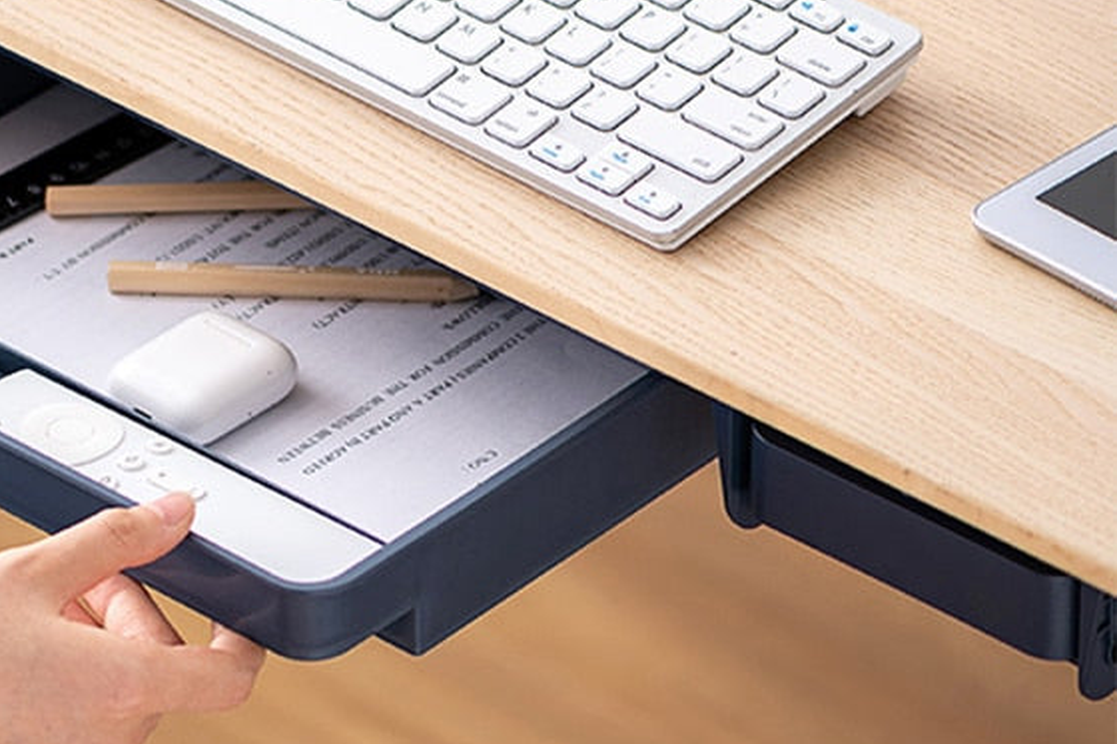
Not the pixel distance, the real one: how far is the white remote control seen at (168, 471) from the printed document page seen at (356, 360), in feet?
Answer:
0.3 feet.
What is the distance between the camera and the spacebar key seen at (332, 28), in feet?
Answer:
4.6 feet.
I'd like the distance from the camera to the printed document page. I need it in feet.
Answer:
4.8 feet.
